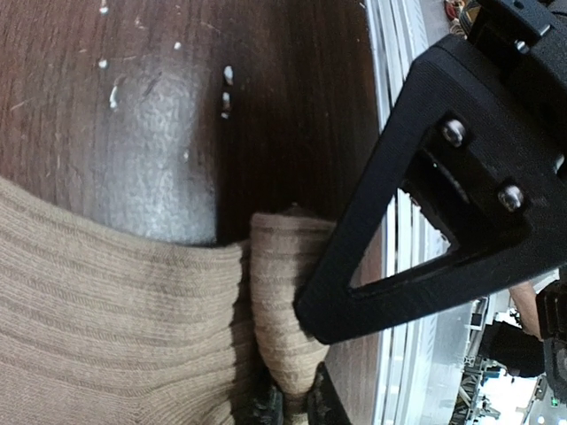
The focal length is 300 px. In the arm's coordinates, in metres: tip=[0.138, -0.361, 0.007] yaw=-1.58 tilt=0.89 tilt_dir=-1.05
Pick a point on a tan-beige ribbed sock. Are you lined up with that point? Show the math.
Tan-beige ribbed sock: pixel (127, 329)
Where the gripper would land if it went straight down: (279, 368)
Error right in the image ≈ -0.052 m
Error up in the image ≈ 0.030 m
Image right, in the arm's axes = (cos(yaw), sin(yaw)) = (cos(-1.58), sin(-1.58)) = (-0.009, -1.000)
Image up, in the arm's axes = (-sin(yaw), cos(yaw)) = (1.000, -0.009)
Move = error right × image right + error up × image up = -0.052 × (-0.009, -1.000) + 0.030 × (1.000, -0.009) = (0.030, 0.052) m
New position = tip + move = (0.138, -0.361) + (0.030, 0.052) = (0.168, -0.309) m
Length of the move = √(0.030² + 0.052²) = 0.060 m
Lined up (within 0.02 m)? 0.060 ≥ 0.02, so no
